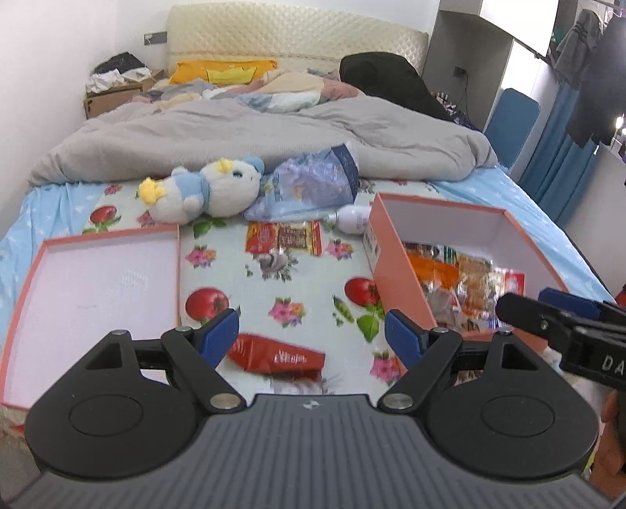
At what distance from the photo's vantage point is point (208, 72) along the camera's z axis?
1372 mm

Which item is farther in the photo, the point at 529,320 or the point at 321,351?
the point at 321,351

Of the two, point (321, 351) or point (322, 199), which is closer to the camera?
point (321, 351)

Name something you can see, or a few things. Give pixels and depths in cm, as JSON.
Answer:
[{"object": "red snack packet", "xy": [276, 355], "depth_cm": 35.7}, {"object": "bed", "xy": [117, 188], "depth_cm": 60.1}, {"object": "box", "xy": [395, 266], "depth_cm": 42.1}]

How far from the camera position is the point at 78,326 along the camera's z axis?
33.2 cm

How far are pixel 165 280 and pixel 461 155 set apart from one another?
92.5 centimetres

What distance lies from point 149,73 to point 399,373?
2.03 meters

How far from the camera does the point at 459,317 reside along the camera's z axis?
0.43 metres

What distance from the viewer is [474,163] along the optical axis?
3.000 feet

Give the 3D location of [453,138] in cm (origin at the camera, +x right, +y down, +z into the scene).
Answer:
(49.0, -37.3, 88.5)

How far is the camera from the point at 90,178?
588 mm

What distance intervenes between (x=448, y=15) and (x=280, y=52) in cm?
128.9

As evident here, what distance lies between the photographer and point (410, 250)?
1.781ft

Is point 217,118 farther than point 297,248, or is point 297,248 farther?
point 217,118

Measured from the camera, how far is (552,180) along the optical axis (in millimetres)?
1809

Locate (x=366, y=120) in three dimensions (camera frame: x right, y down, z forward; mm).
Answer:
(180, -419, 903)

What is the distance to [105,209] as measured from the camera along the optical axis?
541 millimetres

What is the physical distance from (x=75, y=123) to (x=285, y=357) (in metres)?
1.79
